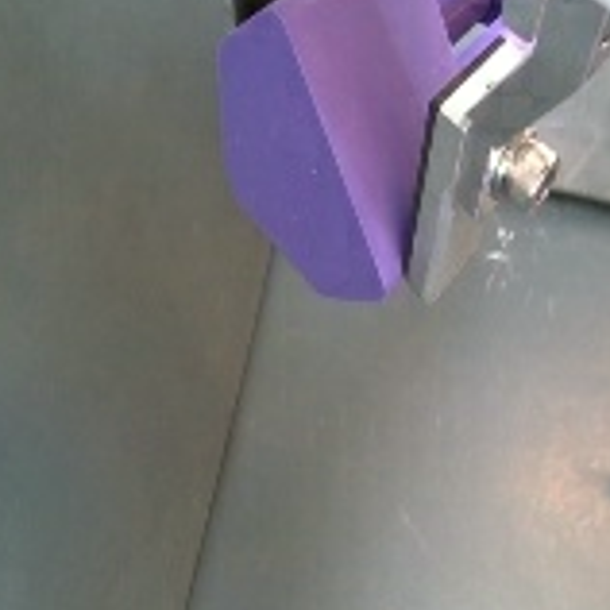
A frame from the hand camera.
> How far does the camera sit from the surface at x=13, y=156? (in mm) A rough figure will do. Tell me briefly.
Estimated at 226mm.
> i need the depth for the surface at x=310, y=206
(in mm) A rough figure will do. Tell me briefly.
147mm, roughly.
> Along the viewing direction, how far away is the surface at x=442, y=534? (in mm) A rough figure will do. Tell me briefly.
The surface at x=442, y=534 sits about 281mm away.
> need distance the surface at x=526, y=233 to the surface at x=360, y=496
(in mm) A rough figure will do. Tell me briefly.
They're about 168mm apart.
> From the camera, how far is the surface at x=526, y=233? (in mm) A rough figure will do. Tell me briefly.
I'd say 367mm.
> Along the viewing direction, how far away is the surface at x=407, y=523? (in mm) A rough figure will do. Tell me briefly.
Roughly 282mm from the viewpoint.
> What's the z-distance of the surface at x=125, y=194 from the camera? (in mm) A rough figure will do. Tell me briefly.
About 265mm.
